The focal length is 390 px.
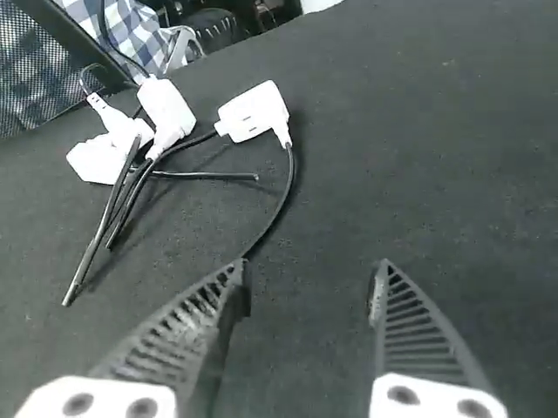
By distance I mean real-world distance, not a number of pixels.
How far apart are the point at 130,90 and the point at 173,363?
398 mm

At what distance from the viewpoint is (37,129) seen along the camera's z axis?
452mm

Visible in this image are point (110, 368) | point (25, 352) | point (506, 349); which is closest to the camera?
point (110, 368)

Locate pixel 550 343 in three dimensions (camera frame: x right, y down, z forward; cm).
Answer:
(11.5, 5.8, 16.4)

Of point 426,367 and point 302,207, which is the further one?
point 302,207

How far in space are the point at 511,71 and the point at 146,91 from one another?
256mm

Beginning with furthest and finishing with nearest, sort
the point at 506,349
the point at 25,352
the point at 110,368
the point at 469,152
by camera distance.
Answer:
the point at 25,352
the point at 469,152
the point at 506,349
the point at 110,368

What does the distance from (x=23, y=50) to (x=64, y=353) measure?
455 millimetres

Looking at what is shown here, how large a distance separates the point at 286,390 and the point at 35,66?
56.4 centimetres

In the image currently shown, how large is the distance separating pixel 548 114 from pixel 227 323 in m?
0.220

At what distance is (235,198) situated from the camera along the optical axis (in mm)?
275

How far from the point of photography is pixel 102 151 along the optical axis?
32.4 centimetres

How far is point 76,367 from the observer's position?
243 mm

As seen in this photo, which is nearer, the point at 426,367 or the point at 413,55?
the point at 426,367

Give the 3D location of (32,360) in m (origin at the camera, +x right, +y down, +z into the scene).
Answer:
(-0.158, 0.102, 0.259)

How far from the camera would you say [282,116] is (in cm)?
28.0

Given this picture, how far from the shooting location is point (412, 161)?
0.785 feet

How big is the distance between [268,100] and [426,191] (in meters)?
0.126

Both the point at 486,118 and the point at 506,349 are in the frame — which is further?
the point at 486,118

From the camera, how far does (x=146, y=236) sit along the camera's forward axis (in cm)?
28.5

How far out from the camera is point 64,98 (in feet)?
1.933

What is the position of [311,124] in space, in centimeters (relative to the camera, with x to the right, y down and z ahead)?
(2.7, -5.8, 28.9)

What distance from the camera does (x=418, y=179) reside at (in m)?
0.231
